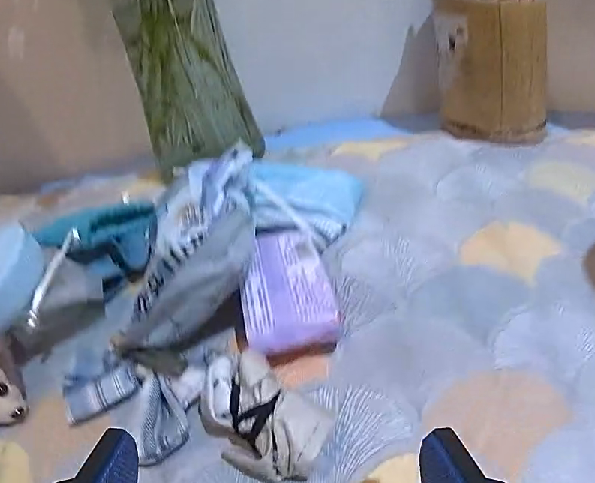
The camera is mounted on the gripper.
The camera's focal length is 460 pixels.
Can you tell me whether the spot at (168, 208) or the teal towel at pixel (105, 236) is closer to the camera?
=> The spot at (168, 208)
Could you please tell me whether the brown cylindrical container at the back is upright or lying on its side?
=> Upright
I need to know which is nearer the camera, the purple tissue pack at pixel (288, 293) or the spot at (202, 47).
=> The purple tissue pack at pixel (288, 293)
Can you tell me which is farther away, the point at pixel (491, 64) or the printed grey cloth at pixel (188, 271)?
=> The point at pixel (491, 64)
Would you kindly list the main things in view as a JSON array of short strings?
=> ["purple packet", "grey printed cloth or bag", "teal fabric item", "light blue fabric item", "beige bundle with black cord", "striped grey fabric", "green wrapped object", "brown cylindrical container", "patterned bed cover"]
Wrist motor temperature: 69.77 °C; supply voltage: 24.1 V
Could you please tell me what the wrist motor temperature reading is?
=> The wrist motor temperature is 69.77 °C.
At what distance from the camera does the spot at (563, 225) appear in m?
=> ~0.237 m
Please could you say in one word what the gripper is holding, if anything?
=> Nothing
